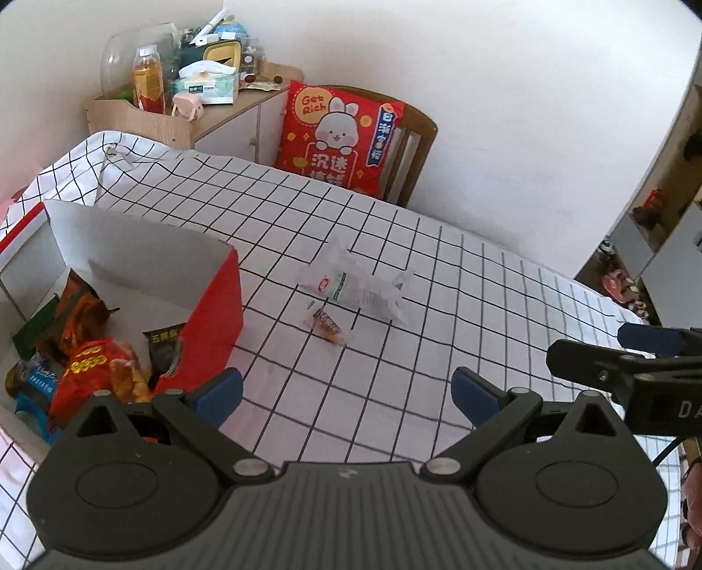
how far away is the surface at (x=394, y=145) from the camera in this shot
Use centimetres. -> 96.0
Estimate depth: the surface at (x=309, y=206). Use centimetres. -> 47.6
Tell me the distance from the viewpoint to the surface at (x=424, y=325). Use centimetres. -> 37.1
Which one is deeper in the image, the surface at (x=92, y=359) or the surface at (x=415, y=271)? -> surface at (x=415, y=271)
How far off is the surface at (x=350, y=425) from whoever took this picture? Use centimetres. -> 27.8
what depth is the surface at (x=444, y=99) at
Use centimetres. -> 86.8
